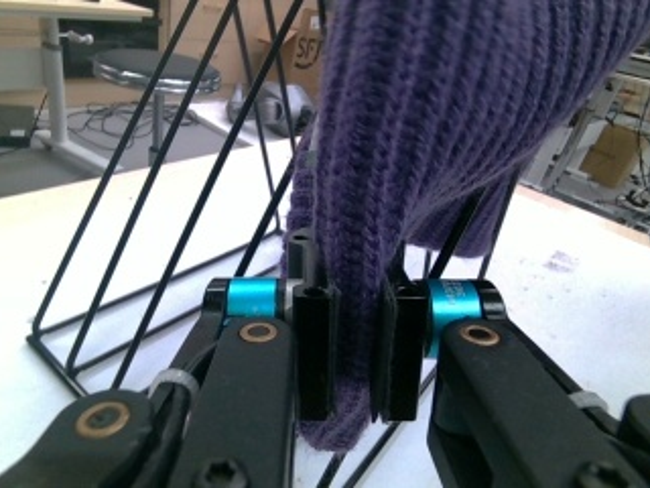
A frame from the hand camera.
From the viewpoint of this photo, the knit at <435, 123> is 0.075 m away.
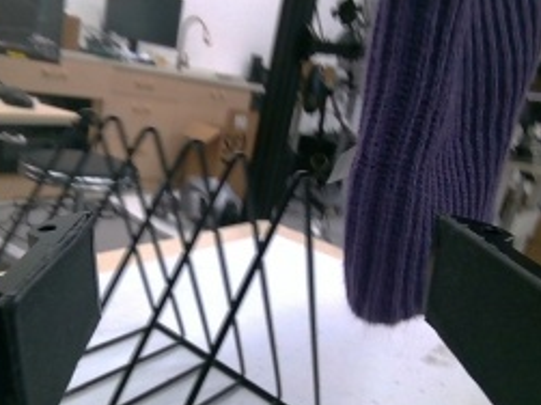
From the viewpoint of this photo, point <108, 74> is 2.751 m away.
